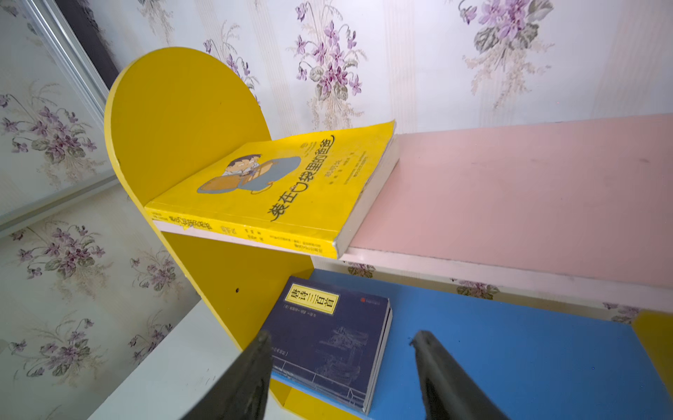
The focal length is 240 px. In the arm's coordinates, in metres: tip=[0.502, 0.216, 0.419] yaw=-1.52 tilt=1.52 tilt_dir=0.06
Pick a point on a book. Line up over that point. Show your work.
Book: pixel (326, 324)
Where the gripper would land: (339, 346)
Gap right in the image: about -0.063 m
Gap up in the image: about 0.171 m
Image right, in the arm's axes = (cos(yaw), sin(yaw)) = (cos(-1.52), sin(-1.52)) = (0.051, -0.999)
Image up, in the arm's axes = (-sin(yaw), cos(yaw)) = (0.999, 0.051)
Move = gap right * image right + gap up * image up = -0.063 * (0.051, -0.999) + 0.171 * (0.999, 0.051) = (0.168, 0.072) m
New position = tip + move = (0.502, 0.216) + (0.168, 0.072) = (0.670, 0.288) m
Distance to move = sqrt(0.168^2 + 0.072^2) = 0.183 m
Lined up to begin with (within 0.02 m)? 0.183 >= 0.02, so no
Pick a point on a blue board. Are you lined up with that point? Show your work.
Blue board: pixel (555, 365)
Where the gripper would land: (339, 346)
Gap right in the image: about 0.222 m
Gap up in the image: about 0.103 m (measured in the arm's xy plane; from this camera angle, the point appears below the landing spot)
Image right, in the arm's axes = (cos(yaw), sin(yaw)) = (cos(-1.52), sin(-1.52)) = (0.051, -0.999)
Image up, in the arm's axes = (-sin(yaw), cos(yaw)) = (0.999, 0.051)
Move = gap right * image right + gap up * image up = 0.222 * (0.051, -0.999) + 0.103 * (0.999, 0.051) = (0.114, -0.217) m
New position = tip + move = (0.502, 0.216) + (0.114, -0.217) = (0.616, -0.001) m
Distance to move = sqrt(0.114^2 + (-0.217)^2) = 0.245 m
Lined up (within 0.02 m)? 0.245 >= 0.02, so no
